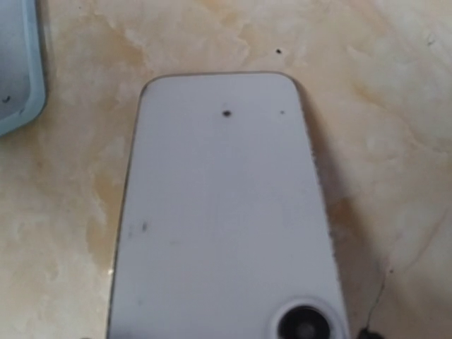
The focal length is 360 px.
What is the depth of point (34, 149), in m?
0.18
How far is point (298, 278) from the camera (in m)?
0.10
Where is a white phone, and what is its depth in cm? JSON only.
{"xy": [224, 253], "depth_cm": 11.1}
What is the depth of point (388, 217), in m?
0.15
